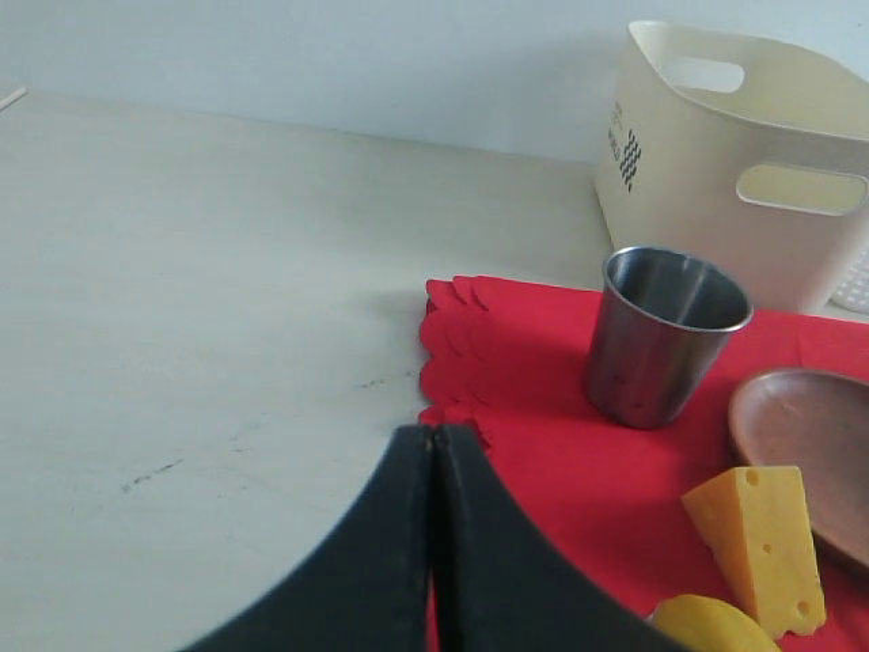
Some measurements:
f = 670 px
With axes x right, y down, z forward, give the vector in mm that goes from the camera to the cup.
(132, 7, 369)
